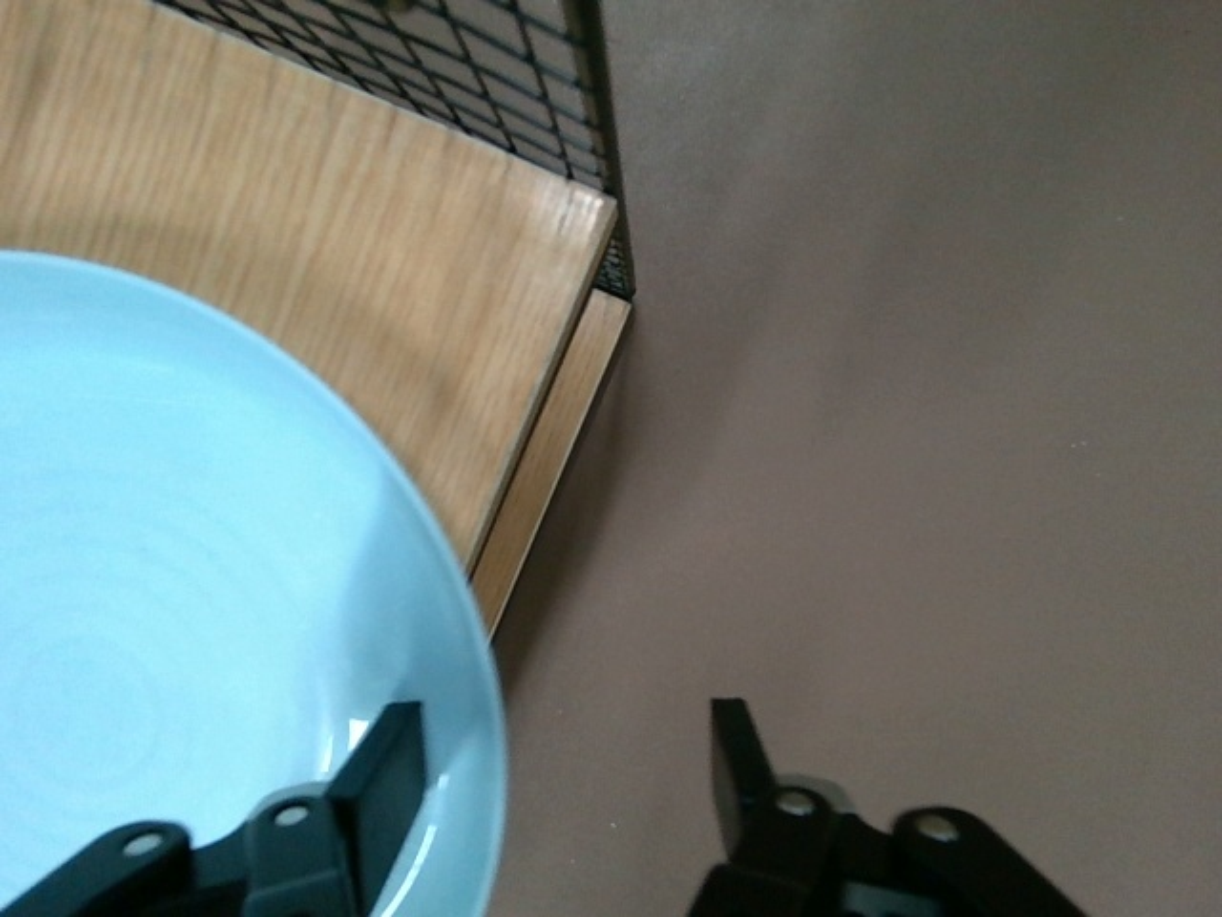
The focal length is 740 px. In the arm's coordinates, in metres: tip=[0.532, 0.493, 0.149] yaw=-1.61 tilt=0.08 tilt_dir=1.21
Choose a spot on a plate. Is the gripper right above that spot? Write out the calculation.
Plate: pixel (231, 577)
Spot straight below the gripper: (614, 571)
Error right in the picture ≈ -0.064 m
Error up in the picture ≈ 0.039 m
Picture right, in the arm's axes = (cos(yaw), sin(yaw)) = (cos(-1.61), sin(-1.61)) = (-0.039, -0.999)
Picture up, in the arm's axes = (-sin(yaw), cos(yaw)) = (0.999, -0.039)
Move = error right × picture right + error up × picture up = -0.064 × (-0.039, -0.999) + 0.039 × (0.999, -0.039) = (0.041, 0.062) m
New position = tip + move = (0.532, 0.493) + (0.041, 0.062) = (0.573, 0.555) m
Distance to move = √(0.041² + 0.062²) = 0.074 m
Lined up (within 0.02 m)? 0.074 ≥ 0.02, so no
